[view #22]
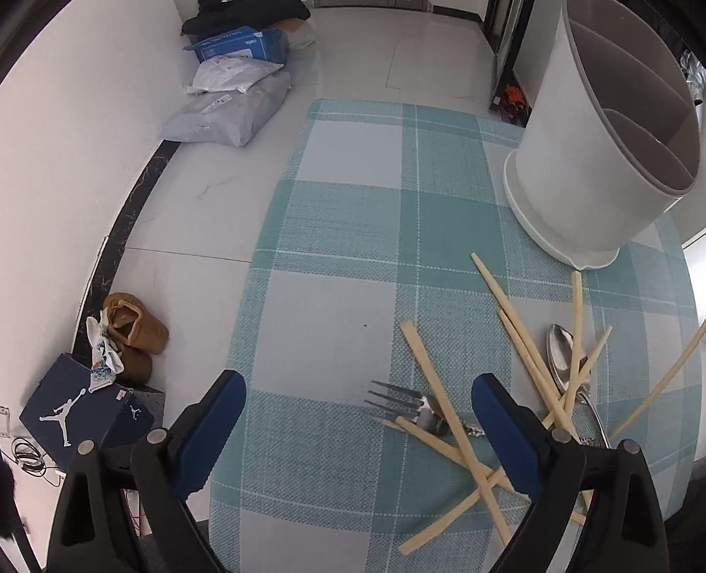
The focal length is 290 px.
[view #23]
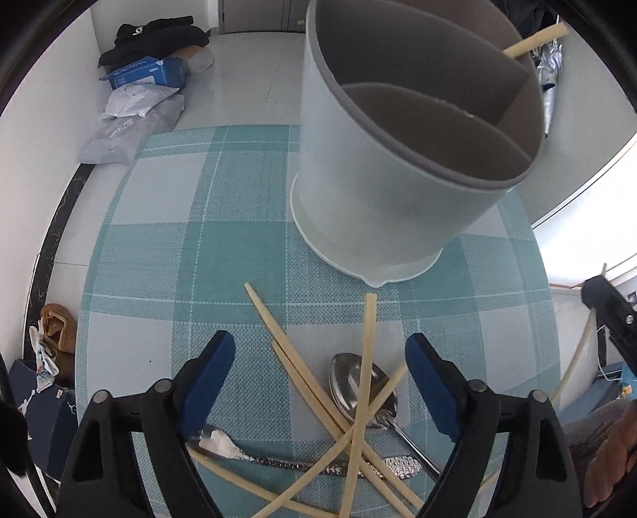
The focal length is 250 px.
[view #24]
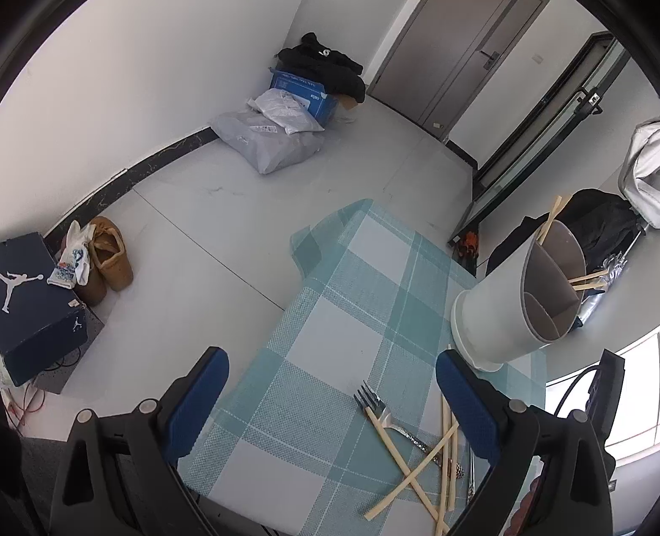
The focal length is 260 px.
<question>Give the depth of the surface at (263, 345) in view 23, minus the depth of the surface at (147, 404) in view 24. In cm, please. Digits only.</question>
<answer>7.8</answer>
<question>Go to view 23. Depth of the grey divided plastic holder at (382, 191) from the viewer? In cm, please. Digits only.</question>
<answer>8.2</answer>
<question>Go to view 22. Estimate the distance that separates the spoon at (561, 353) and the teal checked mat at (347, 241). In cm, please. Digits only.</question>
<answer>15.1</answer>
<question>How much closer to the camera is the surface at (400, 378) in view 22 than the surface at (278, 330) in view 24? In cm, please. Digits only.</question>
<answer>6.6</answer>
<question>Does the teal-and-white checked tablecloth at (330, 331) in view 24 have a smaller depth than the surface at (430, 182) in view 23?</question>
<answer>No</answer>
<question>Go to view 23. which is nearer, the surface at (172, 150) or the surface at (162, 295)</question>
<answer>surface at (162, 295)</answer>
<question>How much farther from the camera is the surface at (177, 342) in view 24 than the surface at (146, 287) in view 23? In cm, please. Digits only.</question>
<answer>40.0</answer>
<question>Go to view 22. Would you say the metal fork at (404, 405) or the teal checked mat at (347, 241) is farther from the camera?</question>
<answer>teal checked mat</answer>
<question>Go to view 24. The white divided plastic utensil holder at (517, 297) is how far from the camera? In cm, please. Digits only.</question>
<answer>20.5</answer>
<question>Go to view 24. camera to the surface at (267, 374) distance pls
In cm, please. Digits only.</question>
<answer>18.8</answer>
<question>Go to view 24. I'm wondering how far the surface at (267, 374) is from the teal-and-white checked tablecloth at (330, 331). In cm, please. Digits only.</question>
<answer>7.0</answer>
